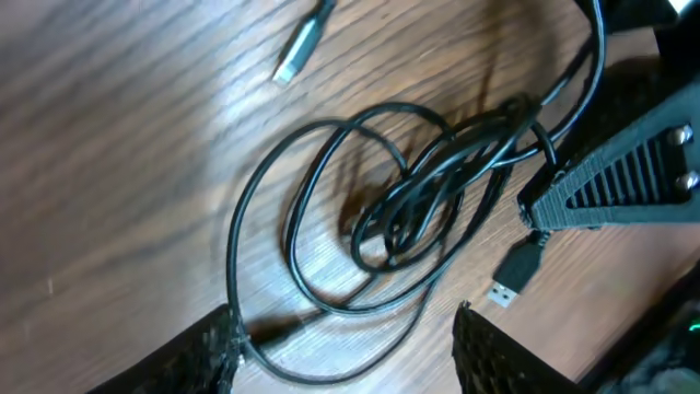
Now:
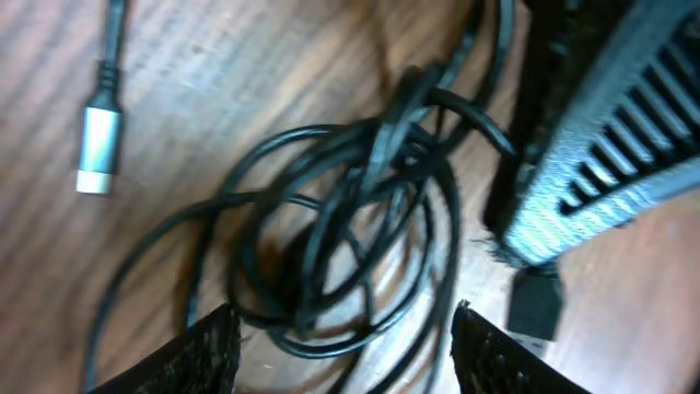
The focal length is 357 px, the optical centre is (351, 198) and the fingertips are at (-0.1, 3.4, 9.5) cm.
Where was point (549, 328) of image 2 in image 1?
[522, 284]
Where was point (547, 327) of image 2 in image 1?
[521, 283]
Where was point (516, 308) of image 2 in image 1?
[508, 263]
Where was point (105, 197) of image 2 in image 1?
[283, 87]
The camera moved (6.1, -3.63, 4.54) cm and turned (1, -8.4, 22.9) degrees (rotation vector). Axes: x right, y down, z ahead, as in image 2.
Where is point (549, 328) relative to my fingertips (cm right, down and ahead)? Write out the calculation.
Same point in image 1: (522, 284)
Lens distortion: small
Without the rotation = (522, 284) rotated by (-1, 8.4, -22.9) degrees = (615, 207)
Parallax in y = 207 - 328 = -121 px
Pixels from centre = 207 - 198 = 9 px
Depth = (focal length * move down - pixels from centre * move ahead) / parallax = (357 * (-3.63) - 9 * 4.54) / (-121) = (-1295.91 - 40.86) / (-121) = -1336.77 / (-121) = 11.0 cm
Right of the camera = (x - centre x) * depth / focal length = (549 - 351) * 11.0 / 357 = 6.1 cm
Down from the camera = (y - centre y) * depth / focal length = (328 - 198) * 11.0 / 357 = 4.0 cm
From the fingertips = (right, down, depth) - fingertips = (6.1, 4.0, 11.0) - (-0.1, 3.4, 9.5) = (6.2, 0.6, 1.5) cm
Between the fingers? no
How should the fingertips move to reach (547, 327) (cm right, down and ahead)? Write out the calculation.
Same point in image 1: (521, 283)
Lens distortion: small
Without the rotation = (521, 283) rotated by (-1, 8.4, -22.9) degrees = (614, 207)
Parallax in y = 207 - 327 = -120 px
Pixels from centre = 207 - 198 = 9 px
Depth = (focal length * move down - pixels from centre * move ahead) / parallax = (357 * (-3.63) - 9 * 4.54) / (-120) = (-1295.91 - 40.86) / (-120) = -1336.77 / (-120) = 11.1 cm
Right of the camera = (x - centre x) * depth / focal length = (547 - 351) * 11.1 / 357 = 6.1 cm
Down from the camera = (y - centre y) * depth / focal length = (327 - 198) * 11.1 / 357 = 4.0 cm
From the fingertips = (right, down, depth) - fingertips = (6.1, 4.0, 11.1) - (-0.1, 3.4, 9.5) = (6.2, 0.6, 1.6) cm
Between the fingers? no
